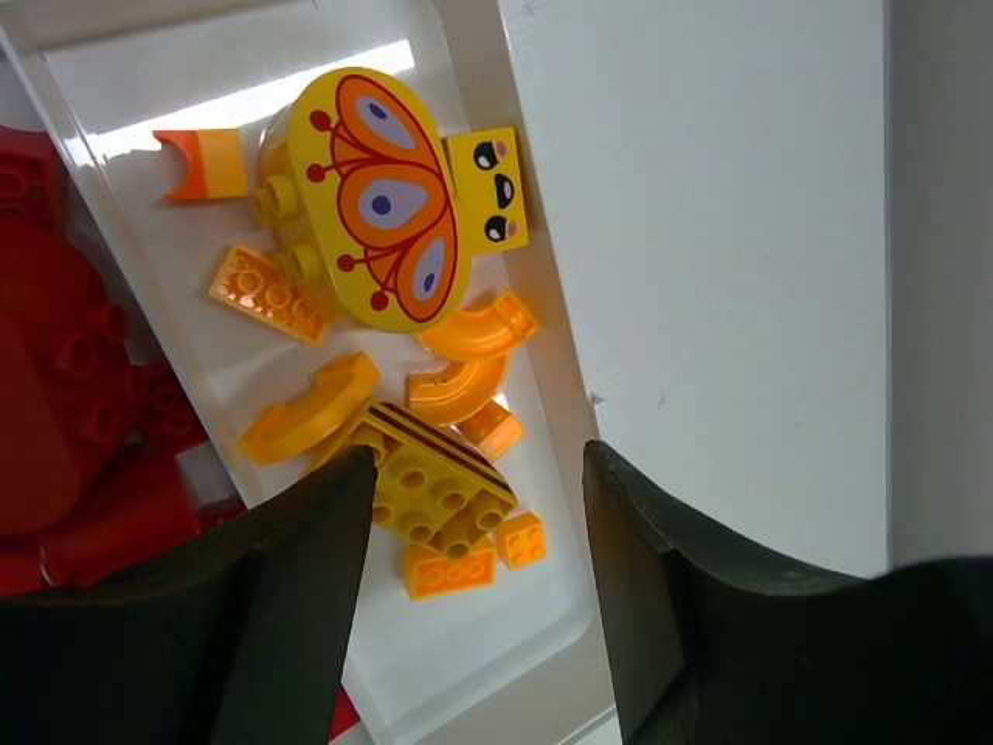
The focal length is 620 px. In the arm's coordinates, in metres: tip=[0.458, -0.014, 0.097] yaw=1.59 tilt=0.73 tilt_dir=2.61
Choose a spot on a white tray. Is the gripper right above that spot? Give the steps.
White tray: pixel (109, 81)
Spot straight below the gripper: (413, 397)
Offset right in the picture ≈ -0.071 m
Offset up in the picture ≈ 0.089 m
Picture right, in the arm's axes = (cos(yaw), sin(yaw)) = (cos(1.59), sin(1.59)) = (-0.019, 1.000)
Picture up, in the arm's axes = (-sin(yaw), cos(yaw)) = (-1.000, -0.019)
Move = offset right × picture right + offset up × picture up = -0.071 × (-0.019, 1.000) + 0.089 × (-1.000, -0.019) = (-0.088, -0.073) m
Target = tip + move = (0.458, -0.014) + (-0.088, -0.073) = (0.370, -0.087) m
Length of the move = √((-0.088)² + (-0.073)²) = 0.114 m
Lined up (within 0.02 m)? 0.114 ≥ 0.02, so no
